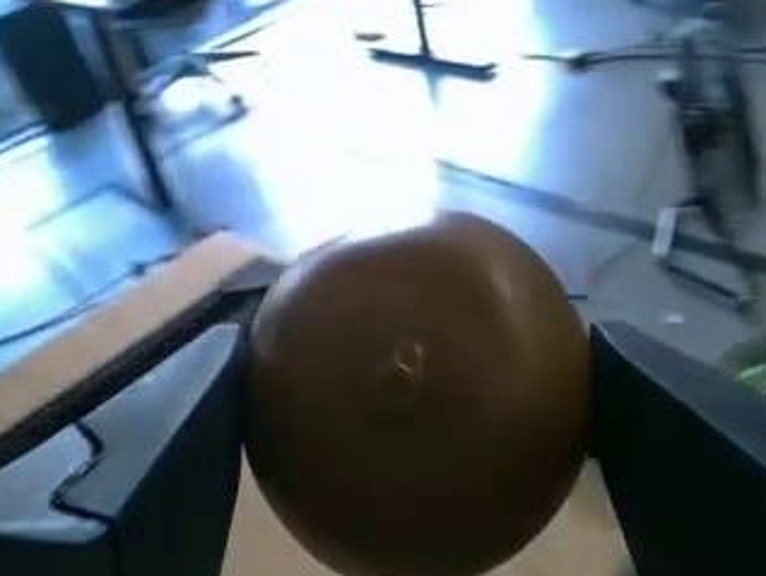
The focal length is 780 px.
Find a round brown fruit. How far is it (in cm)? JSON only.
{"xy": [415, 396], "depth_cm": 8.6}
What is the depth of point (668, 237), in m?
2.034
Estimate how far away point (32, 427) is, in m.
0.618
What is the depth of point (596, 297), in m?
1.938
